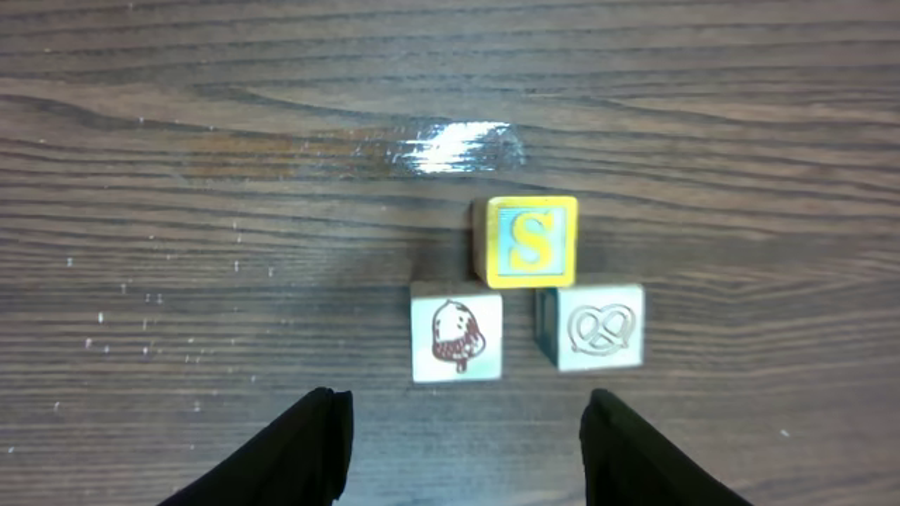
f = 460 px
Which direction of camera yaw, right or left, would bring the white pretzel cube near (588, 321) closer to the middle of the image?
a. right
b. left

a.

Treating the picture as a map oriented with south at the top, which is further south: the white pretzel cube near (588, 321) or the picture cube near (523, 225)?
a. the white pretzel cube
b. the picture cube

b.

